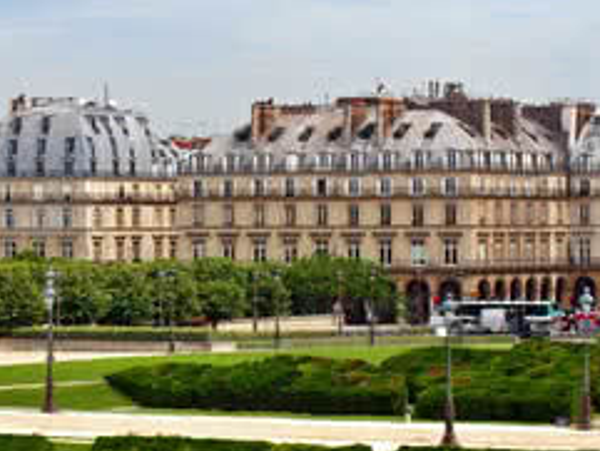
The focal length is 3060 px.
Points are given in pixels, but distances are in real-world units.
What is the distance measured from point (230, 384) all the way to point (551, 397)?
30.9 feet

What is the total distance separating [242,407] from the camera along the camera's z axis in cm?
7677

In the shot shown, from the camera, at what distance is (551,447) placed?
62.4 m

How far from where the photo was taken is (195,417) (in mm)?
73865

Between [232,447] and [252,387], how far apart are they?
20008 millimetres

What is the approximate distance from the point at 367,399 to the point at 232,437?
1084 cm

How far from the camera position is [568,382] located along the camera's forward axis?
74710 millimetres

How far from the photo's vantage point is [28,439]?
2269 inches

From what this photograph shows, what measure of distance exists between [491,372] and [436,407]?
5.33 meters

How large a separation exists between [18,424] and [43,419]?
7.12 ft

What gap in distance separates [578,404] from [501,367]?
28.7 feet

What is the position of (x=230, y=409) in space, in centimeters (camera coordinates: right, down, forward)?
(-175, 462, 7682)

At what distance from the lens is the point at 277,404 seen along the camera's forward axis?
3003 inches

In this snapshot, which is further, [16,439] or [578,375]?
[578,375]

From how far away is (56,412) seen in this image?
74967 millimetres

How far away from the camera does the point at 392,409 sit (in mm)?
74857

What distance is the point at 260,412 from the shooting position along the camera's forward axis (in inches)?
2998

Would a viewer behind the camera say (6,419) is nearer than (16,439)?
No

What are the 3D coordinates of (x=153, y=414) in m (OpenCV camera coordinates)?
(-3.58, 4.61, 74.65)

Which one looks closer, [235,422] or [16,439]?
[16,439]

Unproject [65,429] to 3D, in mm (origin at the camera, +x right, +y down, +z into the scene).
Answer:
(-5260, 4590, 68795)
